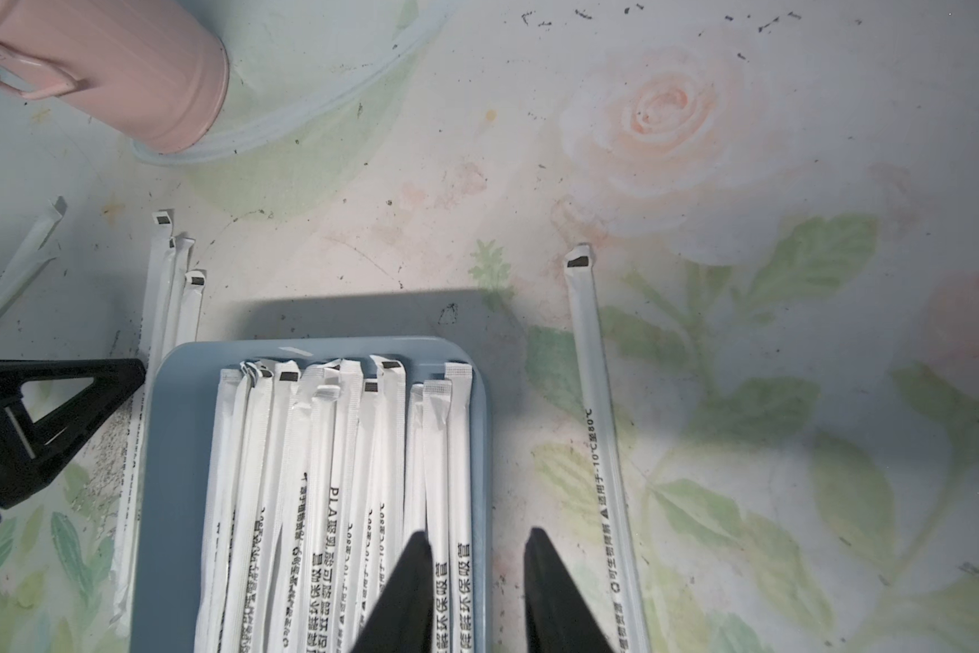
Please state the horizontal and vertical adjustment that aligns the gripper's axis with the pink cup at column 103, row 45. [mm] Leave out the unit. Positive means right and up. -204, 126
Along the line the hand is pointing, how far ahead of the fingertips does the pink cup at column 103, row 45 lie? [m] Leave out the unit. 0.188
